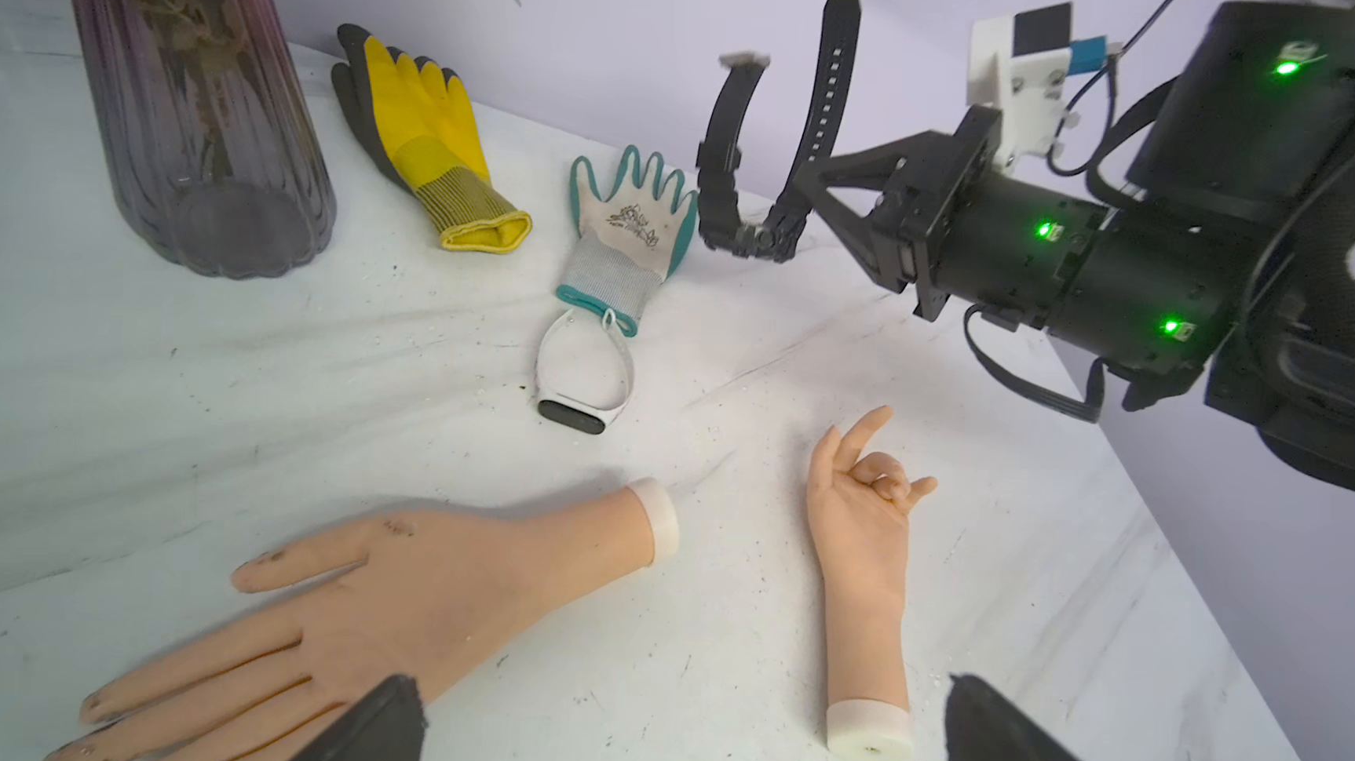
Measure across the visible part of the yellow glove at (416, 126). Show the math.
Real size ≈ 19.8 cm
Edges: (370, 34), (480, 250)
Size in pixels = √((480 − 370)² + (250 − 34)²) = 242 px
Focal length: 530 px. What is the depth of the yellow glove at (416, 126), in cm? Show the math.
Depth = focal length × real size / size in pixels = 530 × 19.8 / 242 = 43.4 cm
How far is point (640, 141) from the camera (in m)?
0.583
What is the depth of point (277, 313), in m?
0.321
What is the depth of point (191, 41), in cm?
23.5
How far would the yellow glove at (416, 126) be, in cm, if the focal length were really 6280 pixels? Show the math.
Depth = focal length × real size / size in pixels = 6280 × 19.8 / 242 = 513.8 cm
